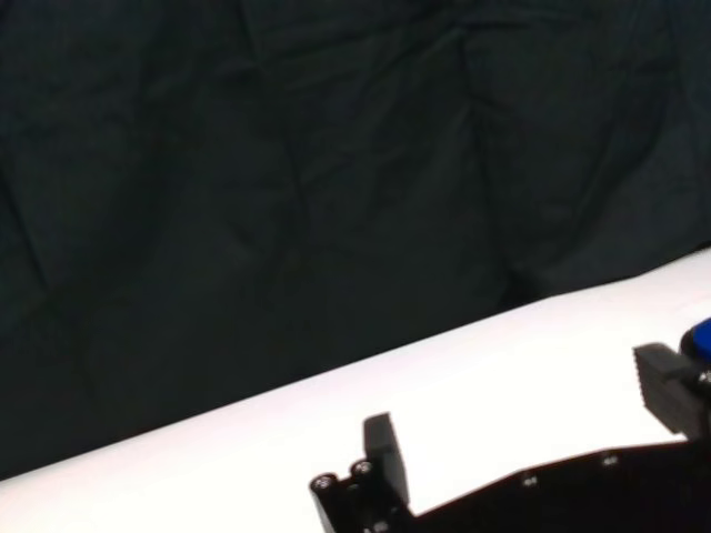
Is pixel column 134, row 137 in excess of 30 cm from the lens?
Yes
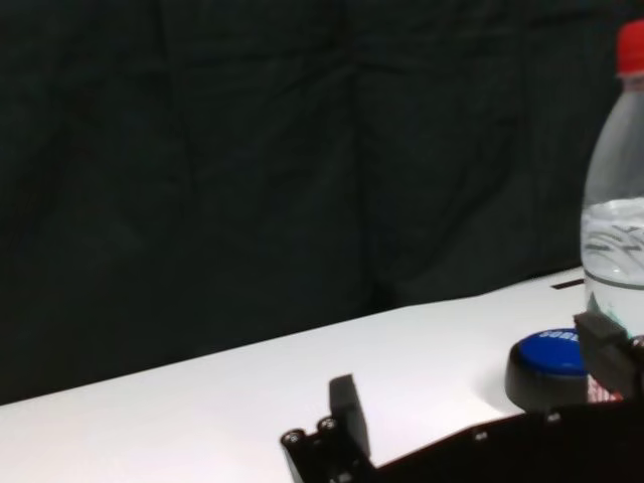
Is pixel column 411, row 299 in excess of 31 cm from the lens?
Yes
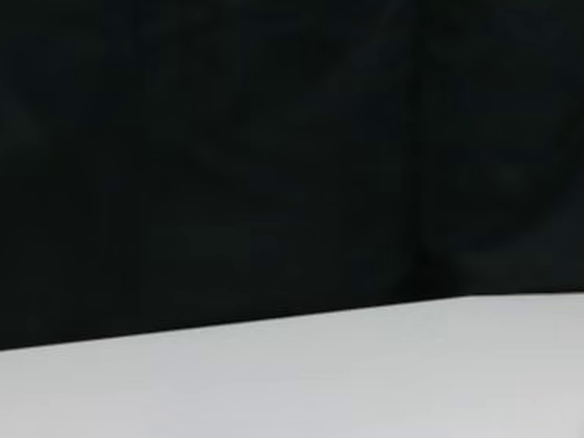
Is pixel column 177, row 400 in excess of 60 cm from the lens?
No
